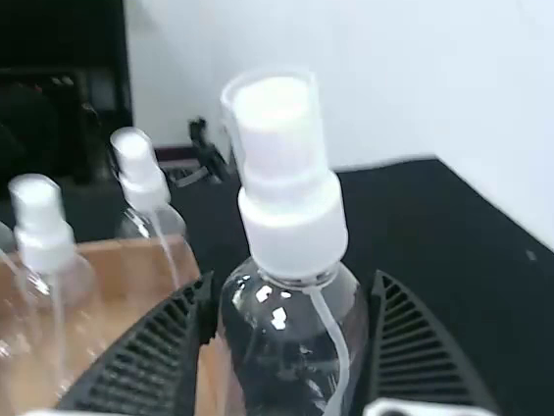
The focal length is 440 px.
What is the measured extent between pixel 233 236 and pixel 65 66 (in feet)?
4.54

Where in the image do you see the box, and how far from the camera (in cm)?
(112, 273), 33.9 cm

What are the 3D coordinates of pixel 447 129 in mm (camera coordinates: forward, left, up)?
(630, -239, 111)

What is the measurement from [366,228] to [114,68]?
1.42 metres

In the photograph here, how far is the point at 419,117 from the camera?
2.229ft

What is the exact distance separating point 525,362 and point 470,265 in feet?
0.35

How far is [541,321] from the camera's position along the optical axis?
0.39 meters

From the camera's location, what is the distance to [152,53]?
163.0 centimetres

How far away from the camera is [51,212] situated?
0.21 m

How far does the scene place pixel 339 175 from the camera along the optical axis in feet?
1.76

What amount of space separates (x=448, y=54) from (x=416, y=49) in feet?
0.21

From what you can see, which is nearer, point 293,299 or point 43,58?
point 293,299

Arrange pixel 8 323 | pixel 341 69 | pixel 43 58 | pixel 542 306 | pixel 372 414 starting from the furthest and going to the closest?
pixel 43 58 > pixel 341 69 > pixel 542 306 > pixel 8 323 > pixel 372 414

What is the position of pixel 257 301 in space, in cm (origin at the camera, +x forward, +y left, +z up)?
(11.0, 0.5, -2.3)

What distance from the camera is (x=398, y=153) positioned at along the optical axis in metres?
0.74

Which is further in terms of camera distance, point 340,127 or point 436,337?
point 340,127

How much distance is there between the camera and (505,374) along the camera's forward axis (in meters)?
0.34

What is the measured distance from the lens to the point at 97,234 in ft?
1.30
